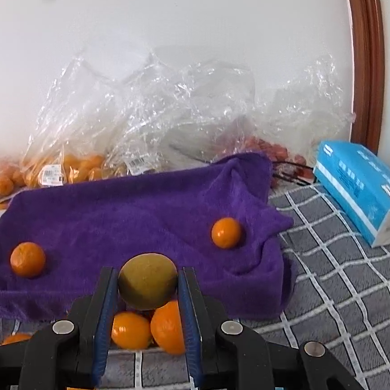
What's the 3D distance the purple towel @ x=124, y=218 to the blue tissue pack @ x=367, y=192 in cm? Use a full sentence. Answer: Taking depth into account, the purple towel @ x=124, y=218 and the blue tissue pack @ x=367, y=192 are 30.2 cm apart.
Say which is more distant from the camera: the yellow-green fruit @ x=148, y=287 or pixel x=23, y=39. Use a full sentence. Answer: Between the yellow-green fruit @ x=148, y=287 and pixel x=23, y=39, the object deeper in the scene is pixel x=23, y=39.
Check the photo: how much farther is the purple towel @ x=124, y=218 than the small orange @ x=225, y=232 in cm? Use a full sentence. Answer: Subtracting the depth of the small orange @ x=225, y=232 from that of the purple towel @ x=124, y=218 gives 6.6 cm.
what is distance of pixel x=192, y=111 to the camera
Use cm. Tell me briefly. Answer: Looking through the camera, pixel x=192, y=111 is about 37.6 cm away.
Work out how far pixel x=283, y=81 is from the camera's viewpoint. Use cm. Tell me briefly. Answer: The image puts pixel x=283, y=81 at a depth of 50.1 cm.
